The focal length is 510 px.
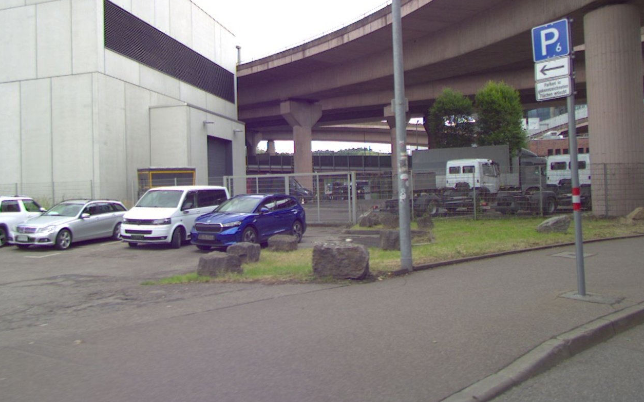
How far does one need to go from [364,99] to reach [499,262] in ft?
208

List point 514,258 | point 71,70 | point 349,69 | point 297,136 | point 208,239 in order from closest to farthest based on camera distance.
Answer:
1. point 514,258
2. point 208,239
3. point 71,70
4. point 349,69
5. point 297,136

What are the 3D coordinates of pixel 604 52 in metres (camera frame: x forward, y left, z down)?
(22.63, -11.66, -6.02)

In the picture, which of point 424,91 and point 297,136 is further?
point 424,91

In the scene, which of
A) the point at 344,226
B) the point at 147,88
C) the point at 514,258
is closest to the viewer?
the point at 514,258

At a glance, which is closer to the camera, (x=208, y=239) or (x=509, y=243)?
(x=509, y=243)

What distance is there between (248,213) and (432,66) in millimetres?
27901

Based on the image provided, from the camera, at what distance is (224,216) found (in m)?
14.3

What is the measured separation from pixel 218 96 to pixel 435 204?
1016 inches

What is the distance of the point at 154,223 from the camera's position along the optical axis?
585 inches

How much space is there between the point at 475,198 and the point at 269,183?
8.93m

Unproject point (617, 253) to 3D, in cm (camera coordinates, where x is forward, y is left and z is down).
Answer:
(980, -516, 86)

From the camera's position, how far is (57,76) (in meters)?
27.6

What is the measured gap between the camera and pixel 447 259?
8.68m

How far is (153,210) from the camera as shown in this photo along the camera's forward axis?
1523 cm

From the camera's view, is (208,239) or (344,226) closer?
(208,239)

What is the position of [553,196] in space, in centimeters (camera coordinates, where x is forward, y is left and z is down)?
(2409, -1012, -22)

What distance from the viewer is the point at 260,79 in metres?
55.2

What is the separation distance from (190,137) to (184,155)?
126 cm

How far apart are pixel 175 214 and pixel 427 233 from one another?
29.4ft

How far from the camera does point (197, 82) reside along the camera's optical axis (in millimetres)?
40576

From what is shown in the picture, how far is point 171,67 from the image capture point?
3596 cm

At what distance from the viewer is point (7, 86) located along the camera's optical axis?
28311mm
